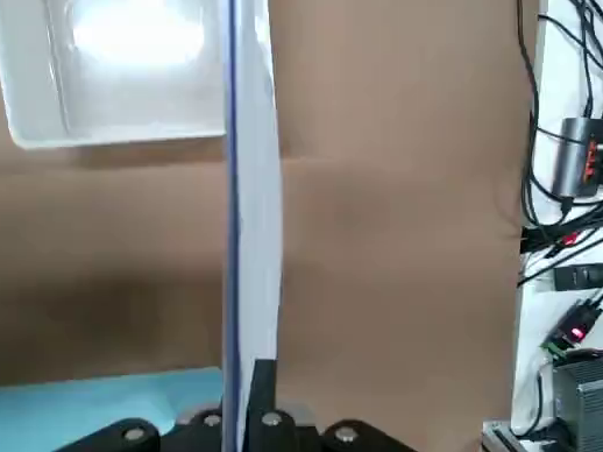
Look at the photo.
point (176, 374) depth (from camera) (centimetres): 55.9
point (19, 99) camera range (centimetres): 40.4
3D distance between point (551, 410) and point (91, 72) (centimetres): 73.8
point (40, 136) camera depth (centimetres): 42.3
point (551, 410) vs point (91, 72) nearer: point (91, 72)
point (168, 176) distance from viewpoint (centimetres): 51.5
